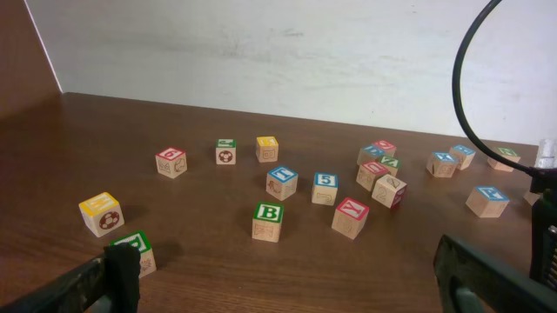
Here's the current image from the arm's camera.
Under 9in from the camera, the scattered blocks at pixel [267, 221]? No.
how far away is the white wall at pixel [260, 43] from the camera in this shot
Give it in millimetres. 557mm.
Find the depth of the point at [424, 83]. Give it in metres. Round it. 0.56m.
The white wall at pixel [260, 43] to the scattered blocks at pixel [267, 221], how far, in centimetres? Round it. 39cm.
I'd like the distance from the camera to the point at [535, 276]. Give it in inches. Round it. 9in.
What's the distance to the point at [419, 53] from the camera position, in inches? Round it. 21in.
